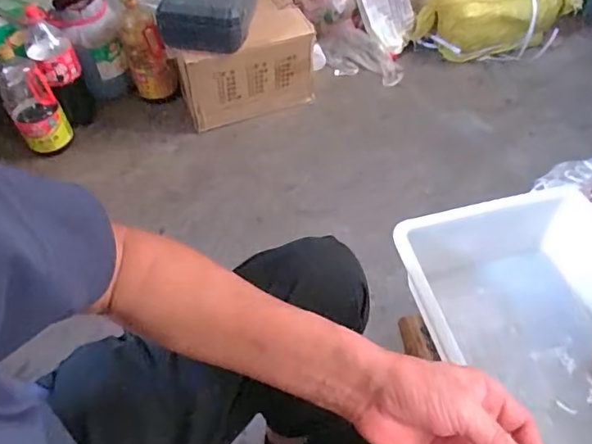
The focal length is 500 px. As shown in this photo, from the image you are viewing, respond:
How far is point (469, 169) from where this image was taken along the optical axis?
118.0cm

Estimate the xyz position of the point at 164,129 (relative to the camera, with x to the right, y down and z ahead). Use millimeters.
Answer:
(-351, -247, 1315)

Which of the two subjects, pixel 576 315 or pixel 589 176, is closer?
pixel 576 315

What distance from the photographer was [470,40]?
1.371 m

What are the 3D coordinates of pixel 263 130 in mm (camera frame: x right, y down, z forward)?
(-85, -239, 1278)

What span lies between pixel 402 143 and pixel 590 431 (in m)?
0.818

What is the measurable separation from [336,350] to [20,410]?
0.651 ft

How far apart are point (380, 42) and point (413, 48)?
0.483ft

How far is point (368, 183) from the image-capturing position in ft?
4.028

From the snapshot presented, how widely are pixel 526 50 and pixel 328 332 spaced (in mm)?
1356

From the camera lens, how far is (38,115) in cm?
114.7

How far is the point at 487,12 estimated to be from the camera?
130.1cm

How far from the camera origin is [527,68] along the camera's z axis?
4.512 feet

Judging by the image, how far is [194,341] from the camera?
0.397 metres

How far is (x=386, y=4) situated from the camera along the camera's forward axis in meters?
1.342

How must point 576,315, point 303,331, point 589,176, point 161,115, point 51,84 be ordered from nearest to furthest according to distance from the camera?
point 303,331 < point 576,315 < point 589,176 < point 51,84 < point 161,115

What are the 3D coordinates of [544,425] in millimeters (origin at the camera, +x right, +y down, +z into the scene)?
(304, 248, 620)

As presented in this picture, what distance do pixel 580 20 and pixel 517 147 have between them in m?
0.535

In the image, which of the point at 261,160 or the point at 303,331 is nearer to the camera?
the point at 303,331

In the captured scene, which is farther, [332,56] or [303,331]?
[332,56]

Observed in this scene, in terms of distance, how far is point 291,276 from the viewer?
50.5 cm

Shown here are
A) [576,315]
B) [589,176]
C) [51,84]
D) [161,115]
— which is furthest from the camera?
[161,115]

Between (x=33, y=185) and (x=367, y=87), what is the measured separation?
1179 mm
